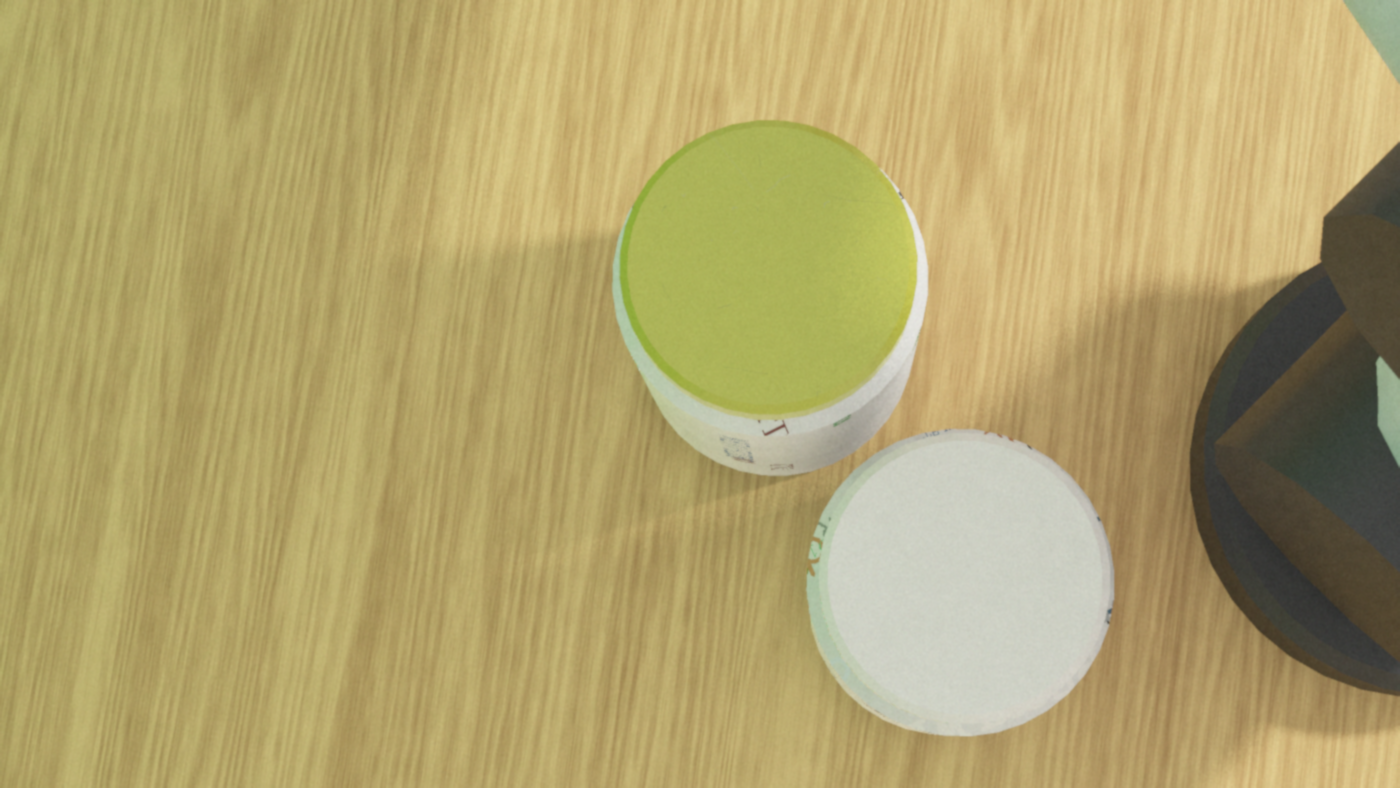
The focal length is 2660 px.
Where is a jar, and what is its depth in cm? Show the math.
Position in the image: (959, 583)
Endpoints: (807, 582), (1113, 582)
Apparent size = 1113 − 807 = 306 px
Actual size ≈ 7.1 cm
Depth = focal length × actual size ÷ apparent size = 2660 × 7.1 ÷ 306 = 61.7 cm
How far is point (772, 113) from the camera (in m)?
0.727
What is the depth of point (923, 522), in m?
0.601
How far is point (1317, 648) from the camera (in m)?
0.670
